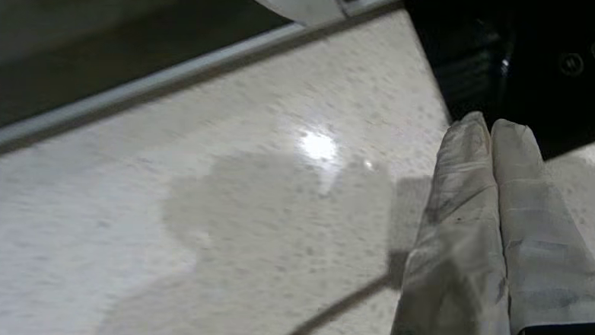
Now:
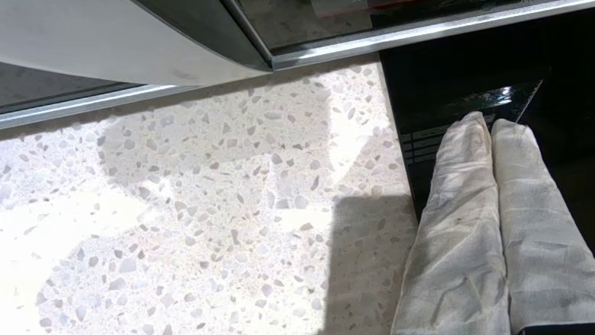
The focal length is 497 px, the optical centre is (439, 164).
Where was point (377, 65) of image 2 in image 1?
[404, 11]
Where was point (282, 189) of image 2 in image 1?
[356, 96]
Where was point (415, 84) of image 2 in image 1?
[429, 19]
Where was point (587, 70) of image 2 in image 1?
out of view
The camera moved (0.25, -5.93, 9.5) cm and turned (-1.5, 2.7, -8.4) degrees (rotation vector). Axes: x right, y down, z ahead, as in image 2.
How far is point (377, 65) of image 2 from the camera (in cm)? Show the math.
In image 1: (404, 11)
Lens distortion: small
Without the rotation = (404, 11) rotated by (1.5, -2.7, 8.4) degrees = (404, -9)
Disparity in y = -9 - 65 = -74 px
Pixels from centre = -9 - 164 = -173 px
Depth = (focal length × move down - pixels from centre × move ahead) / disparity = (497 × (-5.93) - (-173) × 9.5) / (-74) = (-2947.21 - (-1643.5)) / (-74) = -1303.71 / (-74) = 17.6 cm
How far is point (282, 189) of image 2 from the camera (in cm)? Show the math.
In image 1: (356, 96)
Lens distortion: small
Without the rotation = (356, 96) rotated by (1.5, -2.7, 8.4) degrees = (343, 69)
Disparity in y = 69 - 189 = -120 px
Pixels from centre = 69 - 164 = -95 px
Depth = (focal length × move down - pixels from centre × move ahead) / disparity = (497 × (-5.93) - (-95) × 9.5) / (-120) = (-2947.21 - (-902.5)) / (-120) = -2044.71 / (-120) = 17.0 cm
